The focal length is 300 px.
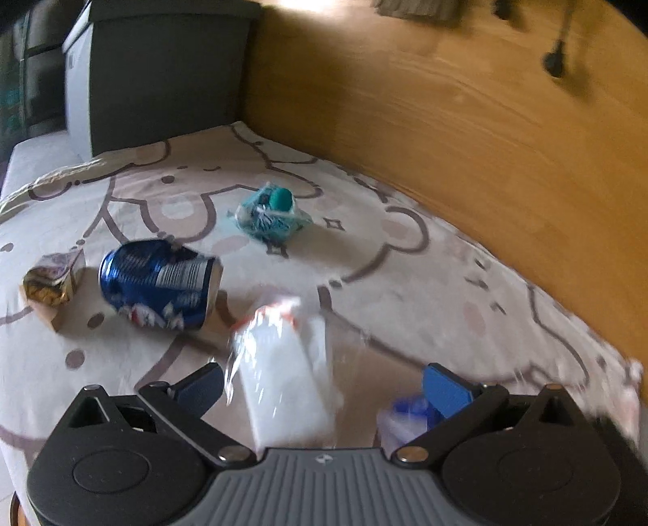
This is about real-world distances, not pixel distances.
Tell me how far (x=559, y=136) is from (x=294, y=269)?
39.8cm

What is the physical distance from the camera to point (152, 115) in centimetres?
44.4

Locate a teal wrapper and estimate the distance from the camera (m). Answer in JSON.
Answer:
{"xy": [271, 214], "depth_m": 0.303}

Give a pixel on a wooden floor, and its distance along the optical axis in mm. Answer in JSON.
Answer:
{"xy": [466, 120], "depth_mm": 352}

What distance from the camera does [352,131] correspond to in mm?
478

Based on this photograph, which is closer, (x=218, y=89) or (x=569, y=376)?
(x=569, y=376)

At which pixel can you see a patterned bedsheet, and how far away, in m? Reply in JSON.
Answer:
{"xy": [405, 259], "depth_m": 0.376}

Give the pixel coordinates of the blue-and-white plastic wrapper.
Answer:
(405, 417)

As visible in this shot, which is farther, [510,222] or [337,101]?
[337,101]

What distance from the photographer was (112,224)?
31.6 cm

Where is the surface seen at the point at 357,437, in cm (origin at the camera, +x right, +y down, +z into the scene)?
(2.4, 10.4, 20.3)

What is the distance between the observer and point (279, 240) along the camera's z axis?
0.333 metres

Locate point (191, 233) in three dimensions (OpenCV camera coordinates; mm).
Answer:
(-160, -74, 335)

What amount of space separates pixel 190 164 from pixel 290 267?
0.327 metres

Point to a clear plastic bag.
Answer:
[284,384]

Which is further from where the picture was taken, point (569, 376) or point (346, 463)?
point (569, 376)

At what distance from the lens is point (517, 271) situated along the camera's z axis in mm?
402

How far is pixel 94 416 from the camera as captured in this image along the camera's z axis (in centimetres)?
7.1

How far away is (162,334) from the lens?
0.751 feet

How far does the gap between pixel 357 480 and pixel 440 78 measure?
48.9 cm

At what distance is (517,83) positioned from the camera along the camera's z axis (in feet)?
0.891

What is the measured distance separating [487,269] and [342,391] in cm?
29.9

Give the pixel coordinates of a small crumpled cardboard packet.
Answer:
(55, 283)
